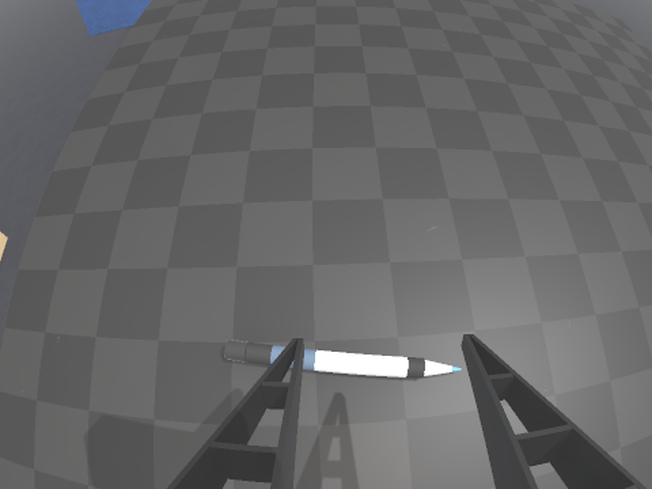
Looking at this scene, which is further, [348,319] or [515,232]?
[515,232]

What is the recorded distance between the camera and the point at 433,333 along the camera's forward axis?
0.654 feet

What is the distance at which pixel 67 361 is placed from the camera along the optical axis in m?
0.19

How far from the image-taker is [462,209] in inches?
9.35

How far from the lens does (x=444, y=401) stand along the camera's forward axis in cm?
18.1

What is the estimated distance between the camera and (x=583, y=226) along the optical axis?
23.1 cm

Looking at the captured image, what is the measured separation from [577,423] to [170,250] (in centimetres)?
27.1

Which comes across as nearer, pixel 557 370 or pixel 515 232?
pixel 557 370

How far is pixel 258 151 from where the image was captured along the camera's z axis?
262mm

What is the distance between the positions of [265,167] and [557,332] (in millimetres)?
220

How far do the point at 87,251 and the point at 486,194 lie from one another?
0.28 m

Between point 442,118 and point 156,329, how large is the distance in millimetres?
254

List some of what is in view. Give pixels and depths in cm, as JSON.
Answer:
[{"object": "pen", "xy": [338, 361], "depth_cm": 18.3}]

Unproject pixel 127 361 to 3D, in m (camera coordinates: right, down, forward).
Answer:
(-0.117, 0.068, 0.192)

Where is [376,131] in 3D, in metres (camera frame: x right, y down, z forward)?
(0.037, -0.085, 0.271)

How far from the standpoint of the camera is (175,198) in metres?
0.24

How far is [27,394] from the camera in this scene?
0.18 meters
